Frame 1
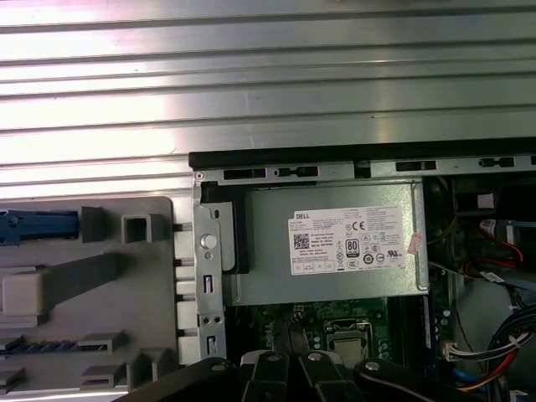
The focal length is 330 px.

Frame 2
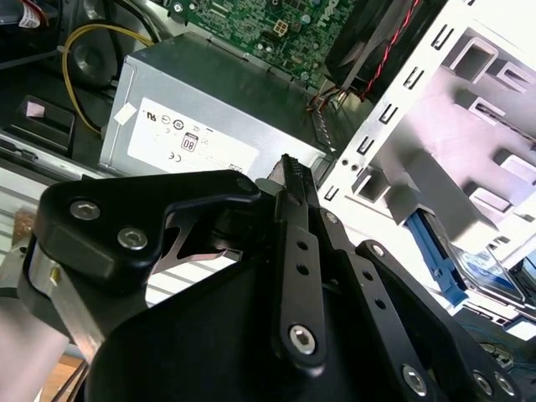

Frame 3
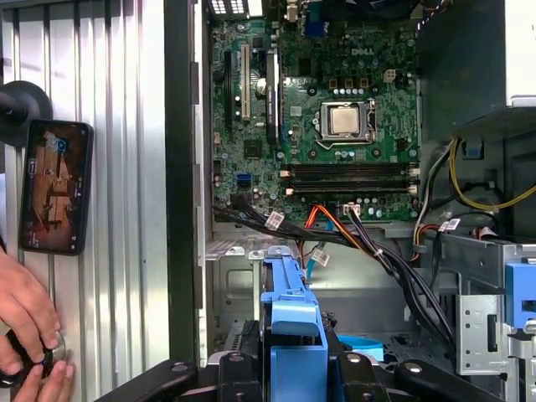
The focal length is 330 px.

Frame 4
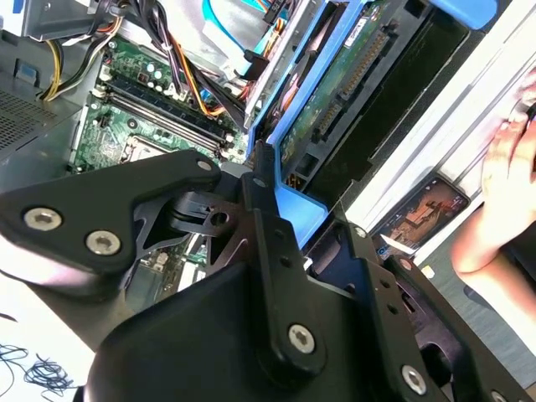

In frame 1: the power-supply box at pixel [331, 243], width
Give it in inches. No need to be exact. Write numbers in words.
three inches
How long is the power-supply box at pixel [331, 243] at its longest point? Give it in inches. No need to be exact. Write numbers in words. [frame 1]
five inches
